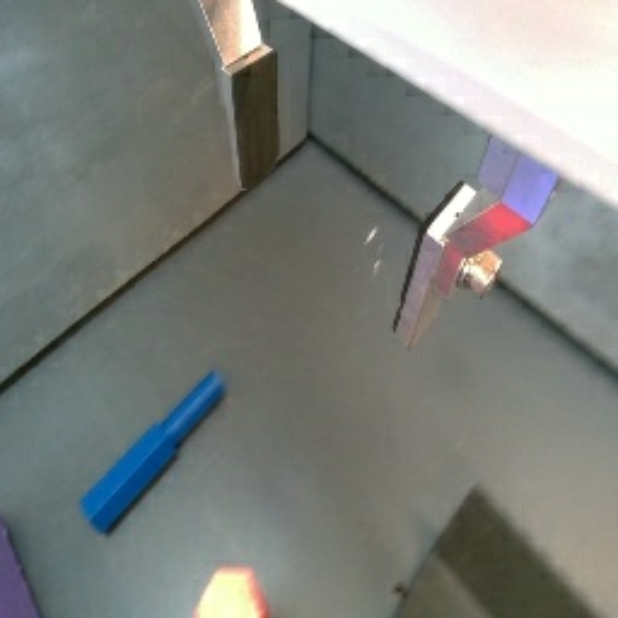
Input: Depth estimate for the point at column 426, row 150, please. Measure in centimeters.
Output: 35.2 cm
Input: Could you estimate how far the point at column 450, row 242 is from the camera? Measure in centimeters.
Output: 11.0 cm
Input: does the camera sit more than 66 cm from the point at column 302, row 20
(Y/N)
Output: N
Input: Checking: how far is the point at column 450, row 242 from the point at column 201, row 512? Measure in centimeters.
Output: 20.3 cm
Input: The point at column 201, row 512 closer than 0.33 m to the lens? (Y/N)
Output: Y
